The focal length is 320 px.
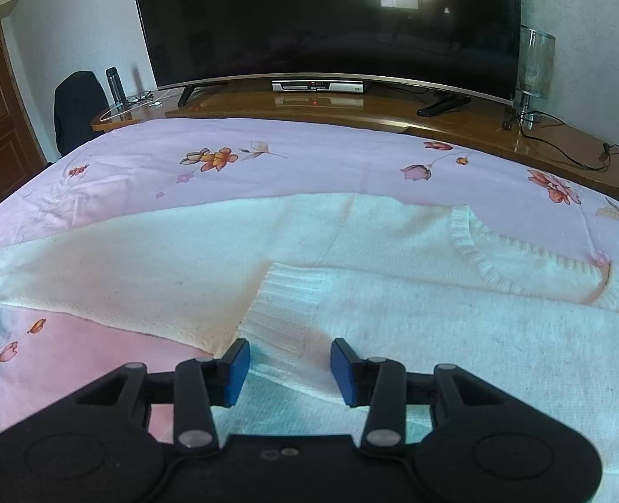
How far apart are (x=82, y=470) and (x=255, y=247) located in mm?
190

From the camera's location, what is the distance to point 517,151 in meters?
0.53

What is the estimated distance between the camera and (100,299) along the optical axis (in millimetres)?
194

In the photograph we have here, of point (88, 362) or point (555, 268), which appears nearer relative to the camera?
point (88, 362)

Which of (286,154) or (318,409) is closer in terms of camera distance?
(318,409)

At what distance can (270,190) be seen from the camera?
281 millimetres

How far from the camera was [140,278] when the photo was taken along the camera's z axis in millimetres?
208

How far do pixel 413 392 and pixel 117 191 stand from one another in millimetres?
357

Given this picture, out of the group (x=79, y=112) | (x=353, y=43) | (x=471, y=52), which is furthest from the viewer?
(x=79, y=112)

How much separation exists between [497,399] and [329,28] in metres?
0.87

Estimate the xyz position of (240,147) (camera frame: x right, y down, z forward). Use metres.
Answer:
(-0.081, -0.126, 0.360)

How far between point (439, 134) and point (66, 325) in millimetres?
685

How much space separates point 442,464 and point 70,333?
231 mm

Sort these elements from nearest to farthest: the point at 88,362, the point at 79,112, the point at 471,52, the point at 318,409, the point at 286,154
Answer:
the point at 318,409 → the point at 88,362 → the point at 286,154 → the point at 471,52 → the point at 79,112

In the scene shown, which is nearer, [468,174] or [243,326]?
[243,326]

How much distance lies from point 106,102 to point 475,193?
2058 mm

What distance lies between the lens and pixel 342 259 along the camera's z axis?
0.673 feet

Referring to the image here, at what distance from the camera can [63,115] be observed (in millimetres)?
1483

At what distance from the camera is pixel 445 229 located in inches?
8.72

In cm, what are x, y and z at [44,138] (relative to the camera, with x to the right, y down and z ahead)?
(-234.0, -107.5, 197.3)

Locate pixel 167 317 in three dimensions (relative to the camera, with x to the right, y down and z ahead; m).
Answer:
(-0.088, 0.040, 0.181)

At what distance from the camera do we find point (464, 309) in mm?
168

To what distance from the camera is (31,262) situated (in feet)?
0.76
